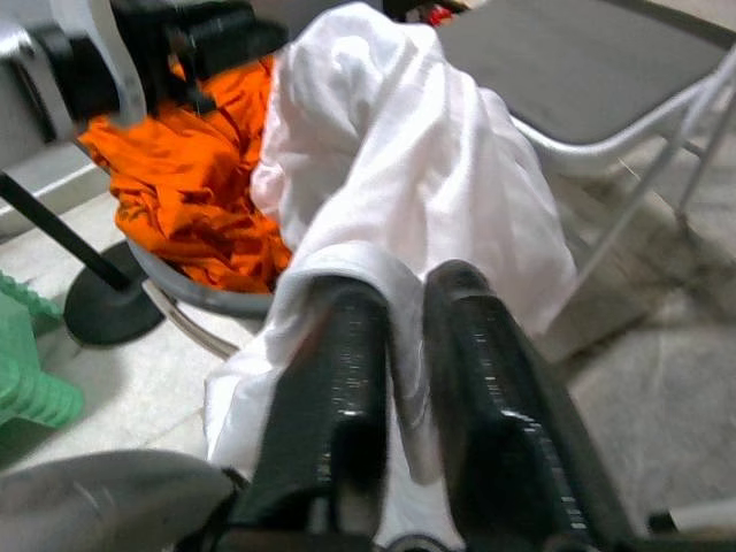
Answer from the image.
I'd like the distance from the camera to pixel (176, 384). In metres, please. 0.955 metres, roughly.
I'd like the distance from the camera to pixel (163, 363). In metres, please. 0.986 metres, roughly.
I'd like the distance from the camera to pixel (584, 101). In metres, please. 0.609 metres, roughly.
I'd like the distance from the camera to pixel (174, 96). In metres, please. 0.261 metres, roughly.
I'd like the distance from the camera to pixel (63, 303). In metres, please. 1.143 metres, roughly.
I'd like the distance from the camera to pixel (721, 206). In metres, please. 0.944 metres, roughly.
